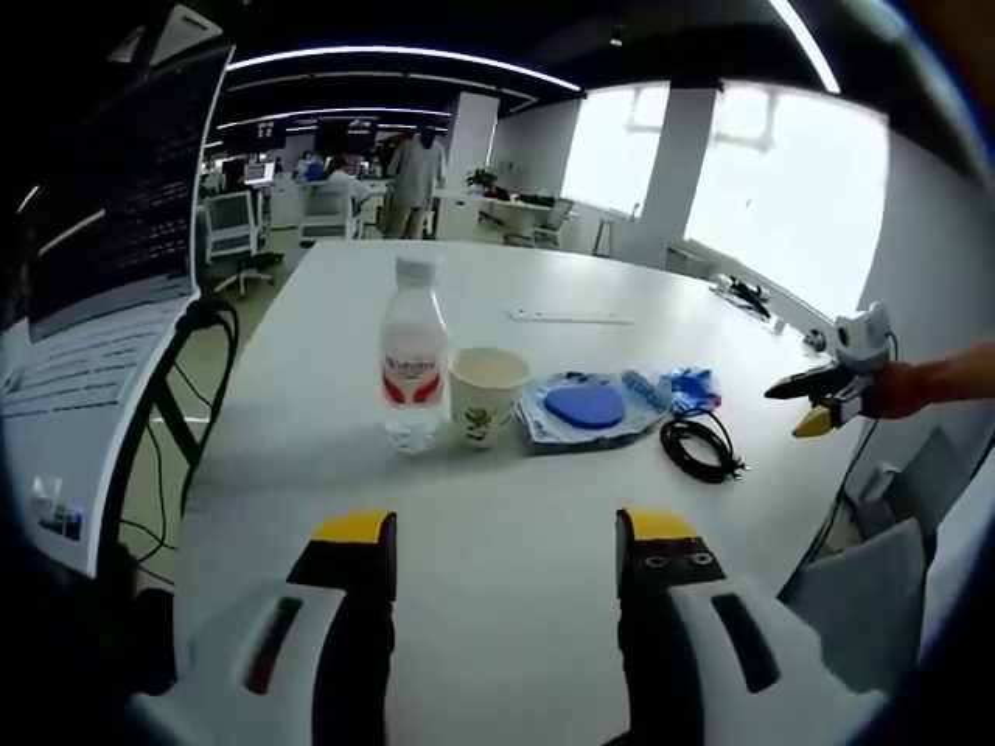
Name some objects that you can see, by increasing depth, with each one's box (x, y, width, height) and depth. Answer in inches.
1. clear plastic water bottle: [381, 258, 67, 194], 9.0 in
2. paper cup: [449, 348, 81, 101], 12.5 in
3. coiled black cable: [659, 410, 89, 75], 14.3 in
4. wet wipes package: [518, 370, 154, 82], 14.6 in
5. blue oval object: [544, 385, 81, 46], 15.1 in
6. blue plastic wrapper: [661, 367, 60, 50], 18.5 in
7. gray office chair: [298, 182, 61, 65], 82.7 in
8. gray office chair: [664, 241, 54, 40], 89.2 in
9. green potted plant: [466, 168, 32, 25], 133.1 in

